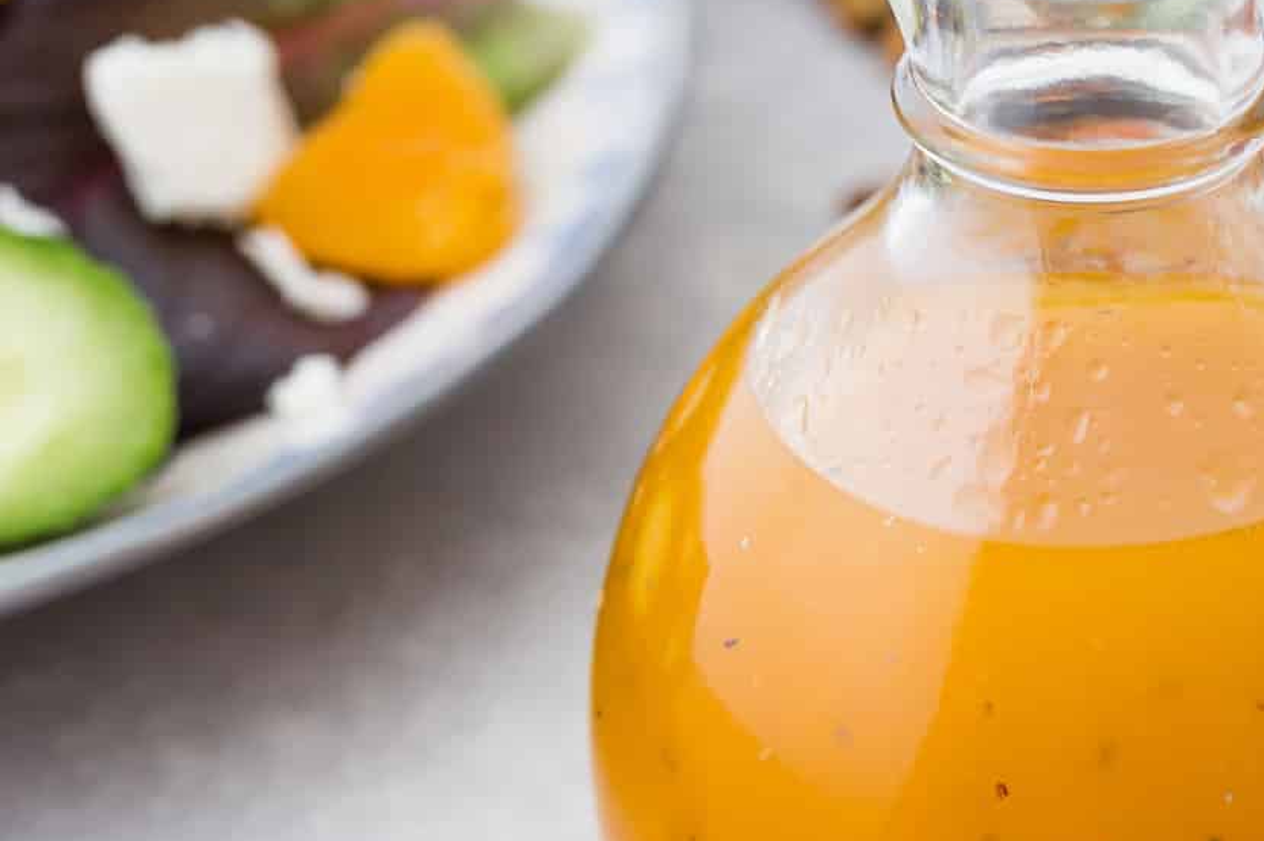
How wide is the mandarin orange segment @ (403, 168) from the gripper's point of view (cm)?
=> Maybe 2.4 centimeters.
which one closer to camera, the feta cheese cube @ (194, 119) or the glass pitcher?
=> Looks like the glass pitcher.
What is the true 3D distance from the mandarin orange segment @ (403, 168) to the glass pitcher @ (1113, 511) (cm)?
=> Approximately 14.4 centimeters.
